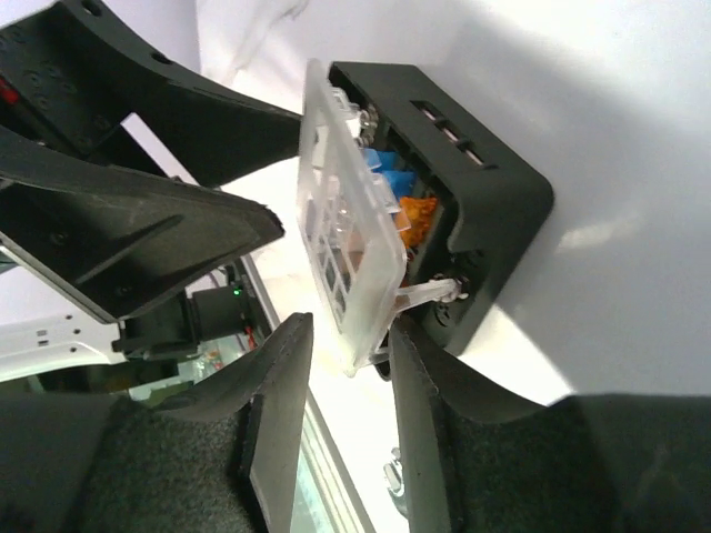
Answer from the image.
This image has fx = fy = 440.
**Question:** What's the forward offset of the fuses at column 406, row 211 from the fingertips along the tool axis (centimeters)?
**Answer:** The forward distance from the fingertips along the gripper's axis to the fuses at column 406, row 211 is 1.8 cm.

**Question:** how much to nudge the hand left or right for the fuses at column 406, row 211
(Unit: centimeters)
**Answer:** In the left-right direction, the fuses at column 406, row 211 are displaced from the claw by 2.0 cm to the right.

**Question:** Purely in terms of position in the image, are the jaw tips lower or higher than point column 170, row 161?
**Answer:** The jaw tips are lower in the image.

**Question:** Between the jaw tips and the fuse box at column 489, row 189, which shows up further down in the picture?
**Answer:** In the picture, the jaw tips appear further down.

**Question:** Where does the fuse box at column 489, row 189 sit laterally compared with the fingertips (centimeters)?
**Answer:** The left/right displacement of the fuse box at column 489, row 189 relative to the tool tip is 3.9 cm to the right.

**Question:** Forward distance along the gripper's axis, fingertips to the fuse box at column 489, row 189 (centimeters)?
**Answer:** Depth-wise, along the approach, the fuse box at column 489, row 189 lies in front of the fingers by 0.6 cm.

